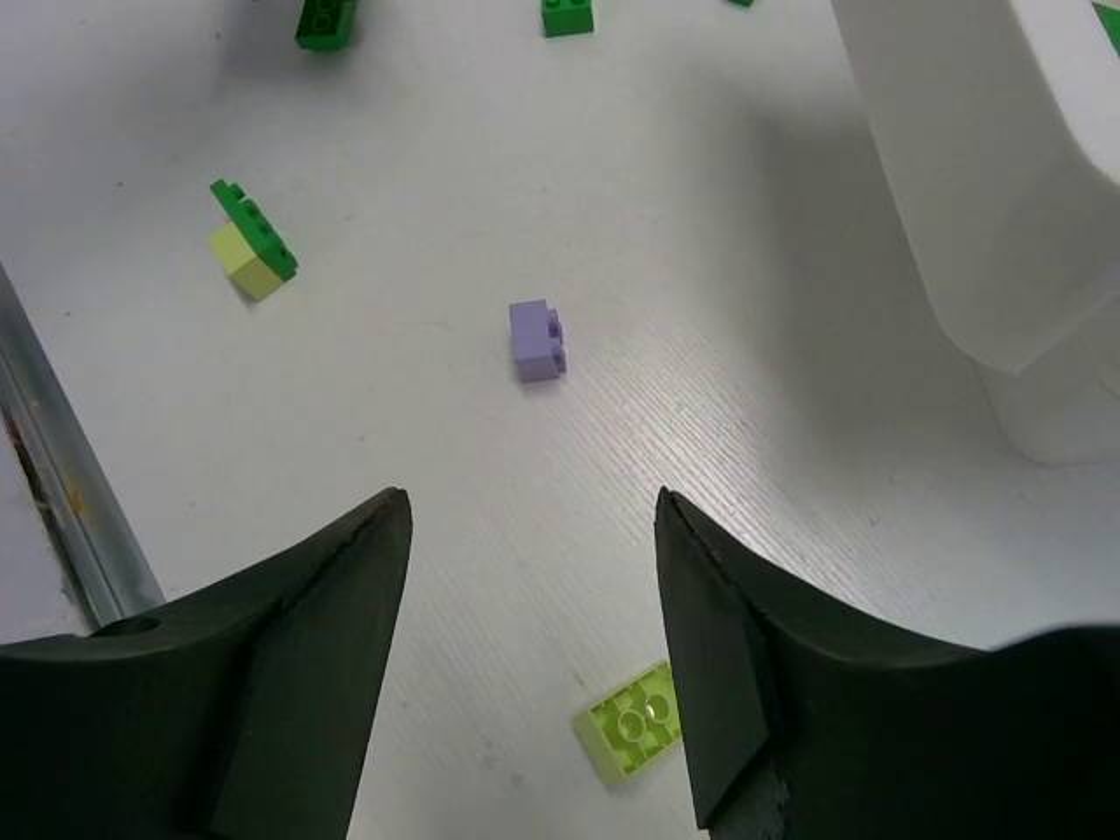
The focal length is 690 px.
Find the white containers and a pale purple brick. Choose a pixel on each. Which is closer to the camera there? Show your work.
White containers: pixel (980, 193), depth ≈ 16.1 cm
Pale purple brick: pixel (538, 338), depth ≈ 34.4 cm
Depths: 16.1 < 34.4
Closer: white containers
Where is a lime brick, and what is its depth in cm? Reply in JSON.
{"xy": [636, 721], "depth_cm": 29.2}
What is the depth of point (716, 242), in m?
0.38
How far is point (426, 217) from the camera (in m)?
0.41
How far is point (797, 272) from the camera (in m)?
0.37
